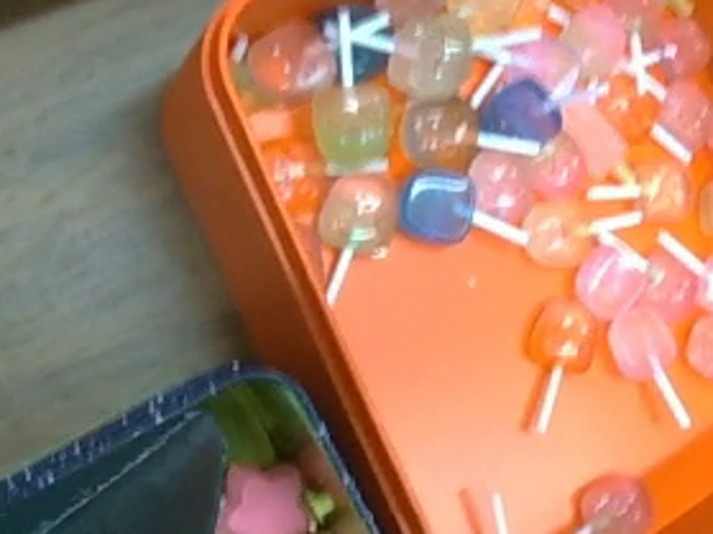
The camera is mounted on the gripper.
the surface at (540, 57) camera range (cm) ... 29.5
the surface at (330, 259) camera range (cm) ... 27.9
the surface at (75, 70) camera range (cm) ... 26.4
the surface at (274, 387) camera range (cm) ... 22.6
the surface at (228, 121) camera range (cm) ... 22.1
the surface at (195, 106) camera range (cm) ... 23.3
